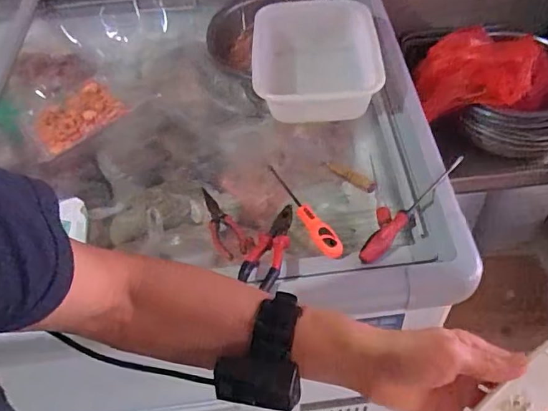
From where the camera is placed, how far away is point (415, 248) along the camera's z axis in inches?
29.53

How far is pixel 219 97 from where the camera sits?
3.662 ft

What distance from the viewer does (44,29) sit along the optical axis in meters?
1.28

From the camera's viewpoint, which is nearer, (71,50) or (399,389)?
(399,389)

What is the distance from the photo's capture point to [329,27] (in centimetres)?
100.5

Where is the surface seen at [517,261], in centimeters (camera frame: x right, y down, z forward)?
(76.4, 17.6, 150.7)

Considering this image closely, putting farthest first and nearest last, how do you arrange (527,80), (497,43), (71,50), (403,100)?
(71,50) → (497,43) → (527,80) → (403,100)

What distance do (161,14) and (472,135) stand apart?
2.828 ft

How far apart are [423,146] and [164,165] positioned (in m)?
0.57

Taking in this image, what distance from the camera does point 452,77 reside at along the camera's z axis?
114.5 cm

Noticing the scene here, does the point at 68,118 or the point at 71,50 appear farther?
the point at 71,50

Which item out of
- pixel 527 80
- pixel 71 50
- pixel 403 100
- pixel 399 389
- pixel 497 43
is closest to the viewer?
pixel 399 389

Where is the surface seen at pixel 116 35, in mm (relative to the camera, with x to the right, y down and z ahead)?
(-425, -462, 1351)

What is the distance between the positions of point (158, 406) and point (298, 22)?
0.84 metres

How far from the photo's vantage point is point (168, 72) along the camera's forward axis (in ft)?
3.99

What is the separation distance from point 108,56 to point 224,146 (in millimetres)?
508

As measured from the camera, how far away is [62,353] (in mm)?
1023

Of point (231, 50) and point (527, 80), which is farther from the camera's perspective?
point (231, 50)

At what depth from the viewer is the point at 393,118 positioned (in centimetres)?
91.7

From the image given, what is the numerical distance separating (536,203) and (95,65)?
4.032 feet

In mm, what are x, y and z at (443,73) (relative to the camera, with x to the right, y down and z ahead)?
(412, -320, 1158)

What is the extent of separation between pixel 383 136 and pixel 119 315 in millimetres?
657

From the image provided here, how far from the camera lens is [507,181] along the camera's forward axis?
1255 millimetres
